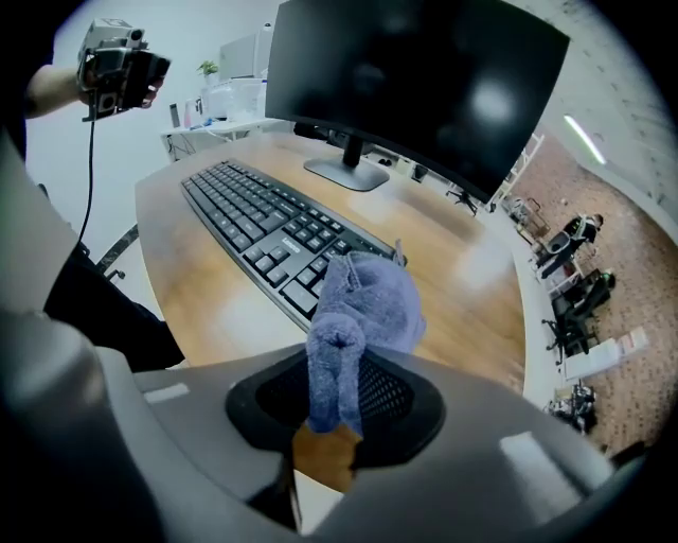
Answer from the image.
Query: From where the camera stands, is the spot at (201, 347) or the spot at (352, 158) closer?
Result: the spot at (201, 347)
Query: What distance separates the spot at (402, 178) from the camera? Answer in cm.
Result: 41.0 cm
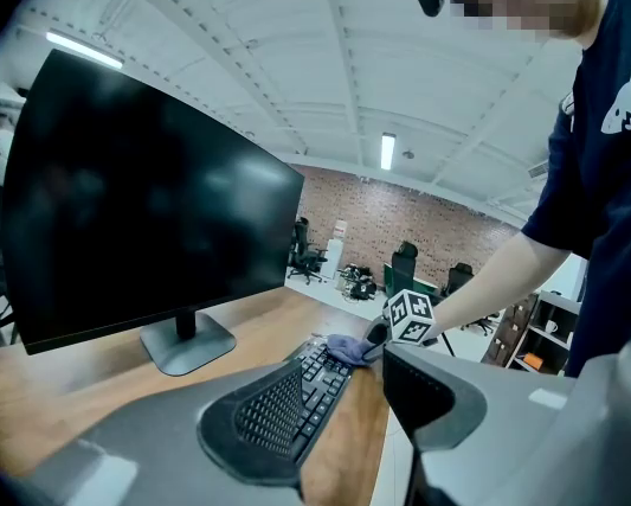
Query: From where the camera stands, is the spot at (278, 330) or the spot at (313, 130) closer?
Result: the spot at (278, 330)
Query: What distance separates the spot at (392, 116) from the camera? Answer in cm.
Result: 212.3 cm
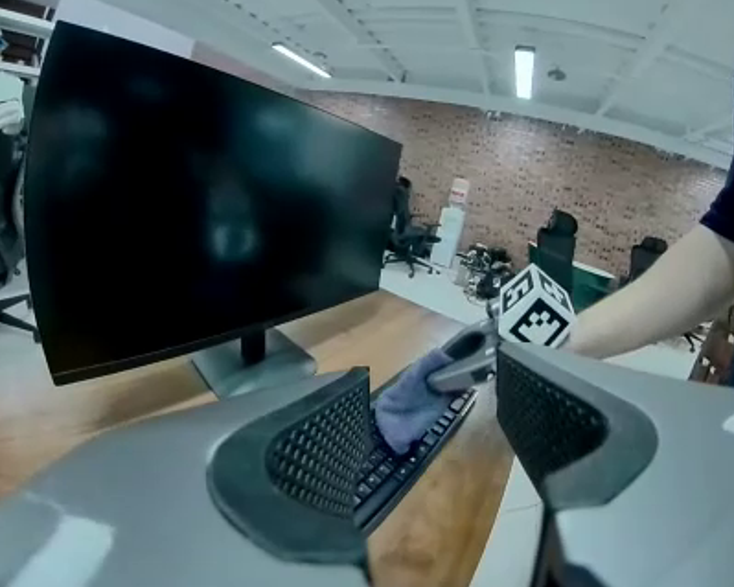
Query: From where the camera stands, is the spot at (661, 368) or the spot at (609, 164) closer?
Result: the spot at (661, 368)
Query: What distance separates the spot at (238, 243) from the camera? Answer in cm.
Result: 38.0 cm
